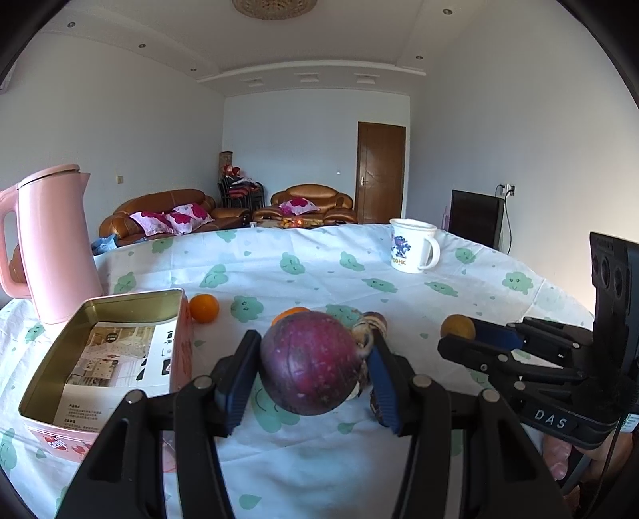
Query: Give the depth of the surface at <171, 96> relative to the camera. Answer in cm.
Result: 243.0 cm
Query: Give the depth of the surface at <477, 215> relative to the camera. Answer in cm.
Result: 143.1 cm
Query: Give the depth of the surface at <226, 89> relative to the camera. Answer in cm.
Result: 339.9 cm
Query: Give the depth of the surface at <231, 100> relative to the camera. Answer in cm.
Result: 380.4 cm
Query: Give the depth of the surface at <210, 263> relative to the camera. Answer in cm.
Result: 42.1 cm
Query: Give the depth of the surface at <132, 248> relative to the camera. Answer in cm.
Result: 38.3 cm
